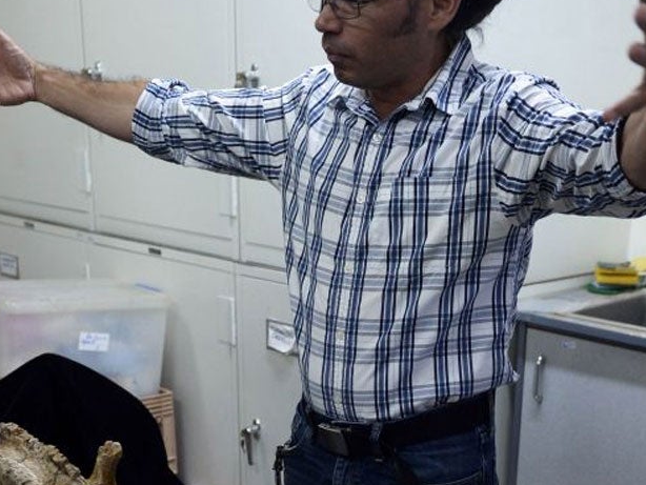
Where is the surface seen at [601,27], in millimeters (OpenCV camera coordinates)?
(768, -592, 2245)

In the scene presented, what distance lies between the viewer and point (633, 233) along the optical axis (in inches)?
98.5

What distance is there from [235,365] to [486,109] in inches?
59.1

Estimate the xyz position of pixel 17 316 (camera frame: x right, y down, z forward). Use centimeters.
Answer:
(-86, 21, 245)

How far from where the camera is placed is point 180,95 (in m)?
1.49

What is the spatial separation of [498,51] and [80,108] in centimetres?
100

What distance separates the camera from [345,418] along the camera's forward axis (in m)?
1.29

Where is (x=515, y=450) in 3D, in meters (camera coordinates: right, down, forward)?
(0.51, 0.55, 2.22)

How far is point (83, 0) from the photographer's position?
278 cm

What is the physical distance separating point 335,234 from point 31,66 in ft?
2.13

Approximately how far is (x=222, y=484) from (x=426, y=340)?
1582 millimetres

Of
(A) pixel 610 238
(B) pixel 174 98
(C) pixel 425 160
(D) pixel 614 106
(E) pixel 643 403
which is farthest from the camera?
(A) pixel 610 238

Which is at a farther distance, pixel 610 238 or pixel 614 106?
pixel 610 238

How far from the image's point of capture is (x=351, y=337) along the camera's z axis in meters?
1.26

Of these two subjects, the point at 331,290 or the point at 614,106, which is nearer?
the point at 614,106

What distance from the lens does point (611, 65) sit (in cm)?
230

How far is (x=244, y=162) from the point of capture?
58.0 inches

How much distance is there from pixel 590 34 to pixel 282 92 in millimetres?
1154

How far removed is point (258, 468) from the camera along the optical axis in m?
2.49

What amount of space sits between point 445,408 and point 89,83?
33.4 inches

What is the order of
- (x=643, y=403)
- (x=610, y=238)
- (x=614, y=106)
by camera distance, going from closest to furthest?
1. (x=614, y=106)
2. (x=643, y=403)
3. (x=610, y=238)

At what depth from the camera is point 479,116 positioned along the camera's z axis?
1.18m
